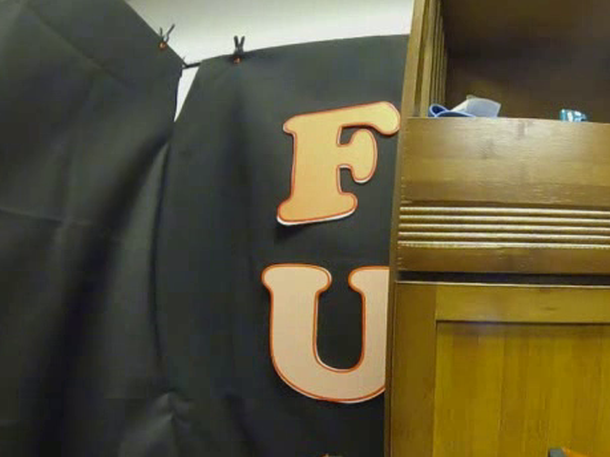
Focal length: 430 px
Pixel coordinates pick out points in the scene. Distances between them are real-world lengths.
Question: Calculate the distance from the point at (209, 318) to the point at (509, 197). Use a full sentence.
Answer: Between the point at (209, 318) and the point at (509, 197), the distance is 30.3 in.

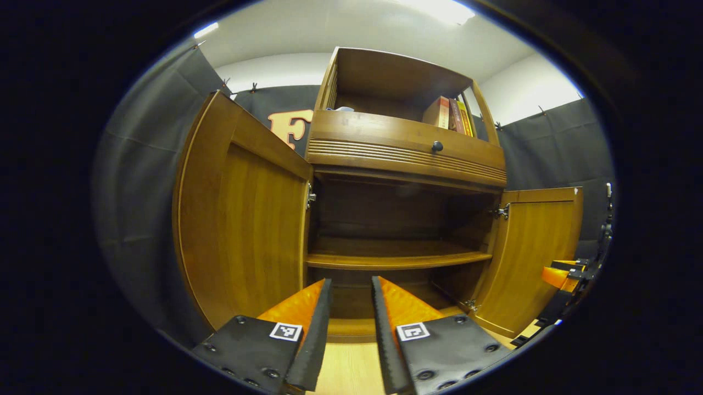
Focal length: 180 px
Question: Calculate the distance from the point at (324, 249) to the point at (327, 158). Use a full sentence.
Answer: Between the point at (324, 249) and the point at (327, 158), the distance is 10.7 in.

